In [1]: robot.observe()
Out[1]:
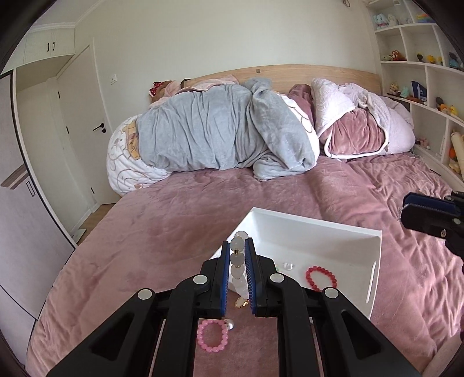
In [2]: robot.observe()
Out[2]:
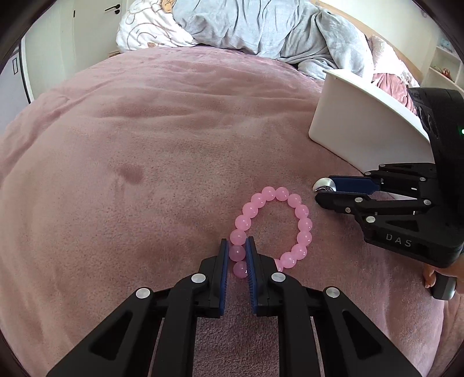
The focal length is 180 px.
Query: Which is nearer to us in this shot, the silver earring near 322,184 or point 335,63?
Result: The silver earring near 322,184
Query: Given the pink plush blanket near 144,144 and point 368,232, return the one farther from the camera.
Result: The pink plush blanket near 144,144
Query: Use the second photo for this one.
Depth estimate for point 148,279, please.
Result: About 9.1 cm
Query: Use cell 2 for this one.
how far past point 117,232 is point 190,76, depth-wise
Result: About 19.3 cm
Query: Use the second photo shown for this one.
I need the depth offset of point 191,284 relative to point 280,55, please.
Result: About -46.6 cm
